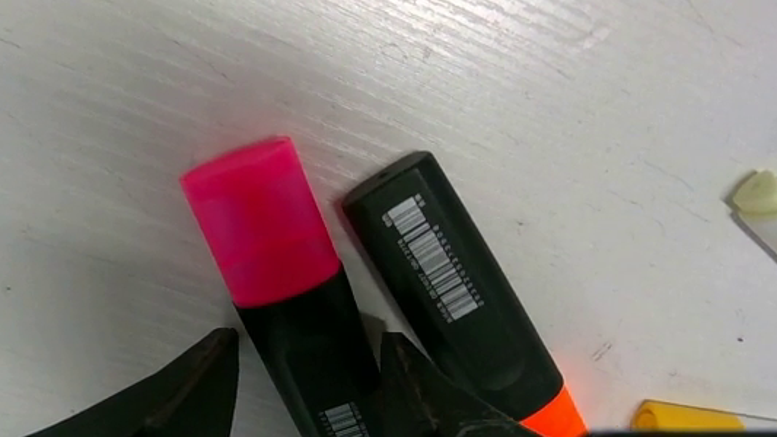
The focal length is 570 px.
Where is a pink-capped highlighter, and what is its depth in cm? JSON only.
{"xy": [252, 201], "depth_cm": 12.1}
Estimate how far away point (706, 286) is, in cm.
15.4
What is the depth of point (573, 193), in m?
0.140
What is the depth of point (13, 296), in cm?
14.1
